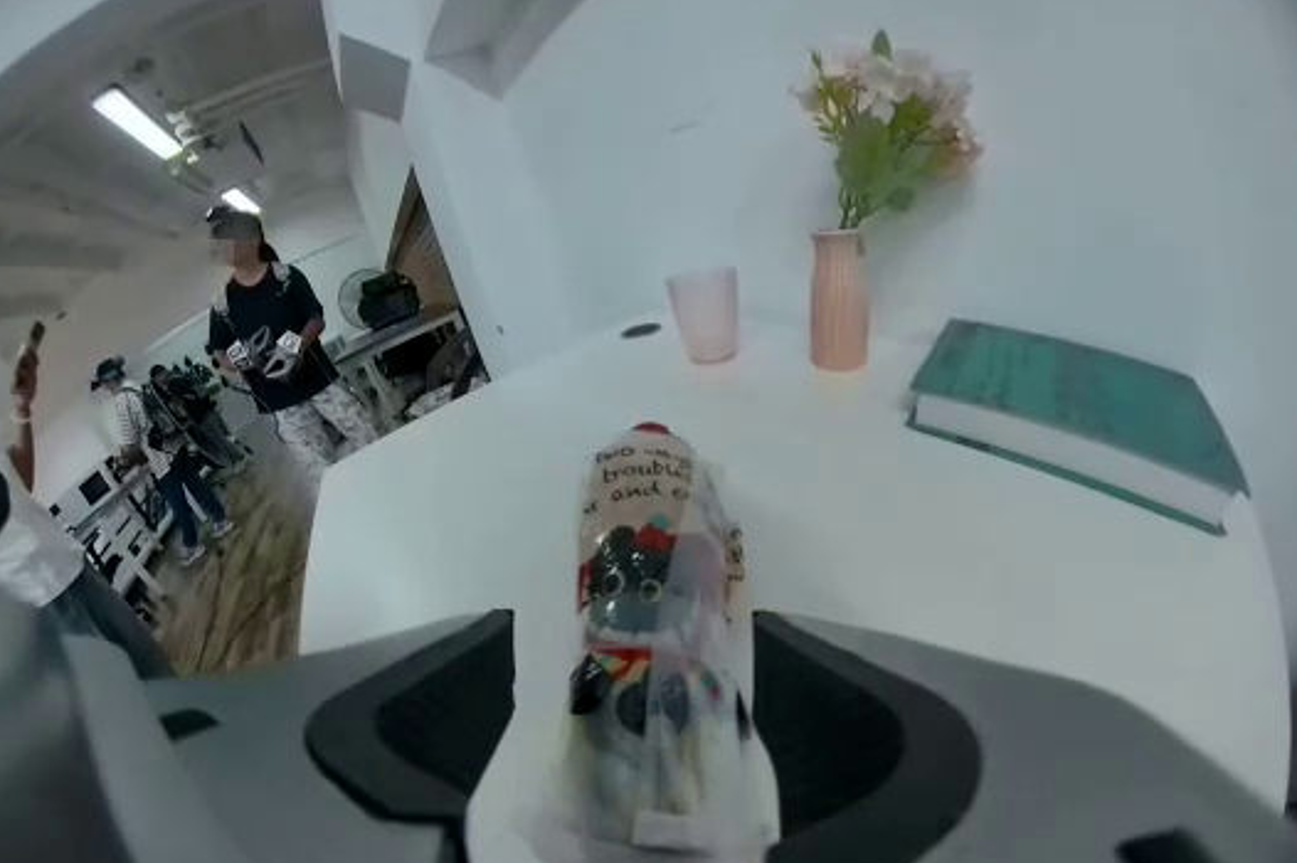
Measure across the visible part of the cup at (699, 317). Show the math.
Physical size ≈ 6.7 cm
Edges: (675, 322), (736, 312)
Apparent size = sqrt((736 - 675)^2 + (322 - 312)^2) = 62 px
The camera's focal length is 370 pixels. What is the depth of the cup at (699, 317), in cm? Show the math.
Depth = focal length * physical size / apparent size = 370 * 6.7 / 62 = 40.0 cm
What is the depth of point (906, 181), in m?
0.218
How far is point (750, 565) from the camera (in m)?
0.187
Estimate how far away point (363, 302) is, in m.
2.660
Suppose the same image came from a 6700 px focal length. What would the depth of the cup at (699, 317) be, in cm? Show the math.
Depth = focal length * physical size / apparent size = 6700 * 6.7 / 62 = 724.0 cm
